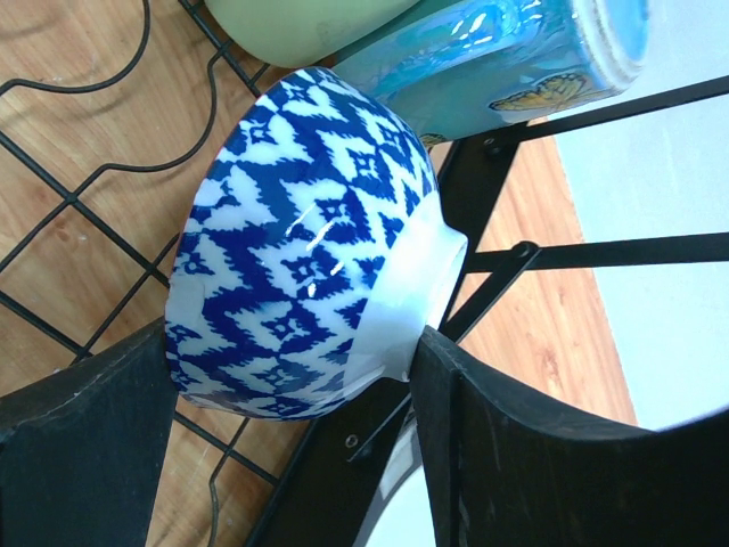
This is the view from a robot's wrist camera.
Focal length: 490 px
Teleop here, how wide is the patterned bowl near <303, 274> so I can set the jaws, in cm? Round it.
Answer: 7cm
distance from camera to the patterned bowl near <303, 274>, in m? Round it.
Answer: 0.11m
